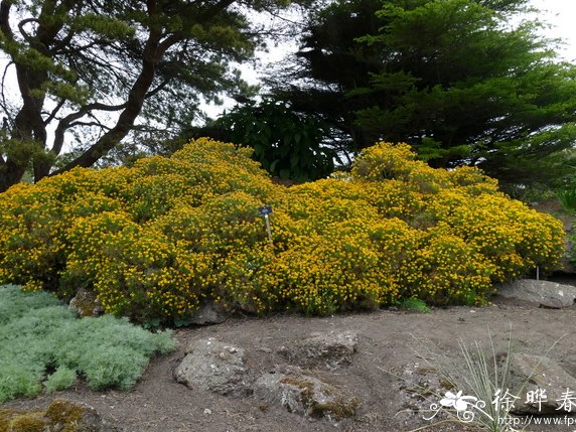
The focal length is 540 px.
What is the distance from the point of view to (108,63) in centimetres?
1148

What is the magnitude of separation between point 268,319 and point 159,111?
8.96 m

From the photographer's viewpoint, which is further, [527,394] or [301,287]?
[301,287]

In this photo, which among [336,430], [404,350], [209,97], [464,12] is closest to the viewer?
[336,430]

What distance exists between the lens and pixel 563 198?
8302mm

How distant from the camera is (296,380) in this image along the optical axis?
3336 millimetres

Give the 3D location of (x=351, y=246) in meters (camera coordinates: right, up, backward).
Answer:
(0.57, -0.27, -4.79)

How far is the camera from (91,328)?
4085 millimetres

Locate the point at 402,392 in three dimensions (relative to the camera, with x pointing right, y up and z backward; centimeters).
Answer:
(71, -110, -337)

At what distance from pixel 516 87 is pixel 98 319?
267 inches

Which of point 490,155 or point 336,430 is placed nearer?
point 336,430

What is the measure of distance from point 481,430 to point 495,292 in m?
2.91

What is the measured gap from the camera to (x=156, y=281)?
14.6ft

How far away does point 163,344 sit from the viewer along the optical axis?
389 cm

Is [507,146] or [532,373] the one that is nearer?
[532,373]

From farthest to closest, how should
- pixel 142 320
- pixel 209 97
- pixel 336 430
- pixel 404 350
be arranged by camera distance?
pixel 209 97 > pixel 142 320 > pixel 404 350 > pixel 336 430

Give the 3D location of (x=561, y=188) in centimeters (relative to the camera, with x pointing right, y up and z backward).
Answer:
(436, 43, -858)

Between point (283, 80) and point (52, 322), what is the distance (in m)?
7.90

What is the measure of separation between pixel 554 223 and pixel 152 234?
4345mm

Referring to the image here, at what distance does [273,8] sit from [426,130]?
3.48m

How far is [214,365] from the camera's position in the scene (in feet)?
11.8

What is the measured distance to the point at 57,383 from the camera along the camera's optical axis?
11.3 feet

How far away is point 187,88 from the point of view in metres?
12.2
